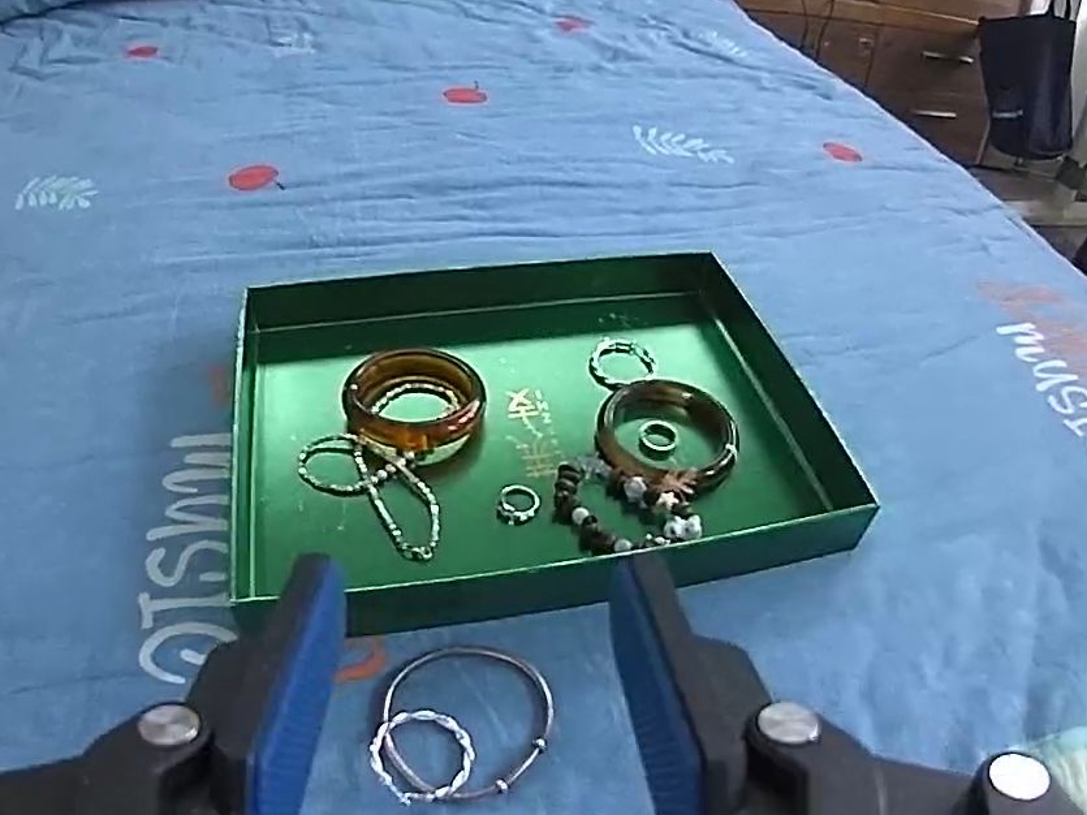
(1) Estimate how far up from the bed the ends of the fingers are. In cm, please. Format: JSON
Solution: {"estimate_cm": 19.7}
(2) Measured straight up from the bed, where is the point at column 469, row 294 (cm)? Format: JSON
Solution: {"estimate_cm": 1.6}
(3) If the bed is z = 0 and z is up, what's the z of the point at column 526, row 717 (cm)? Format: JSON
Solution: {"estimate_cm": 0.0}
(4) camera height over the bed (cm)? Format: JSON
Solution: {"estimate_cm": 30.9}
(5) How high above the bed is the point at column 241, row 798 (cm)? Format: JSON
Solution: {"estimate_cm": 22.9}
